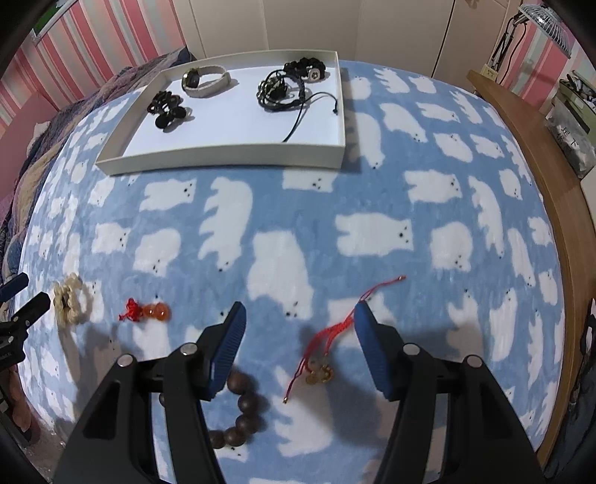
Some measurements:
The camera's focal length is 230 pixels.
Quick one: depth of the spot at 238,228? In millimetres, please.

204

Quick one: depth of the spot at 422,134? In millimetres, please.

239

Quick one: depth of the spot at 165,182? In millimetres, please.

227

